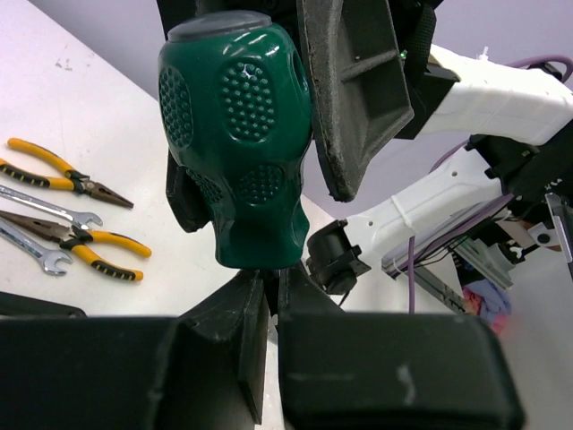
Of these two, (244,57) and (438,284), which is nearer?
(244,57)

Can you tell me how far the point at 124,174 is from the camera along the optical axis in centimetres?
52.5

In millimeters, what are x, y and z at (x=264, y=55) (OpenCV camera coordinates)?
(-5, -37, 78)

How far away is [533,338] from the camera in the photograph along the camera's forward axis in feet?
4.75

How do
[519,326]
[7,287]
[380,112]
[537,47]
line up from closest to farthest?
[380,112] < [7,287] < [537,47] < [519,326]

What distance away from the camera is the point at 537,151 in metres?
0.37

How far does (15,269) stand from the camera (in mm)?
354

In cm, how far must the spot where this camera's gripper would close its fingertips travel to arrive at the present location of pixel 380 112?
7.1

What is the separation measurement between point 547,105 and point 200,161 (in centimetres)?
36.4

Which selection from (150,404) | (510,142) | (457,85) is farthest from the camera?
(510,142)

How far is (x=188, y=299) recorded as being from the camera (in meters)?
0.47

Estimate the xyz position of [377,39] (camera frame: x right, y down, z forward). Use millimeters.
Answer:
(31, -63, 122)

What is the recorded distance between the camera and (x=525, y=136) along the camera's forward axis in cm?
35.2

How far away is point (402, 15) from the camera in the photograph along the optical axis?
0.21m

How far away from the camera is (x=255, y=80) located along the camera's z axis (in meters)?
0.08

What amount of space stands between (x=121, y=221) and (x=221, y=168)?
1.432ft

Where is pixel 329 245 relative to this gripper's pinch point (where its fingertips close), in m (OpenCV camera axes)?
(0.062, 0.019, 0.330)

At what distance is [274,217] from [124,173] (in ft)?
1.62

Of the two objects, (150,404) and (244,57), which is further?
(244,57)

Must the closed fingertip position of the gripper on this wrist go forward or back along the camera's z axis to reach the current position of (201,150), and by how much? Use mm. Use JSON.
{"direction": "back", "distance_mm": 62}

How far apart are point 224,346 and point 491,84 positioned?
32.1 centimetres

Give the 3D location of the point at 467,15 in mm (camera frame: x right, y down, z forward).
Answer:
(297, -338, 573)

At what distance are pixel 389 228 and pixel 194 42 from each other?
1.326ft

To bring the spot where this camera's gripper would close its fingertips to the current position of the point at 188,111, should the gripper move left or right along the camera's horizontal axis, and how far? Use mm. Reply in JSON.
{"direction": "left", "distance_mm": 19}

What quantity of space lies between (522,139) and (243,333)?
1.284ft

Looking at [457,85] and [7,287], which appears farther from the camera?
[7,287]

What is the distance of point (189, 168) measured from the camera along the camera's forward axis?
0.10 m
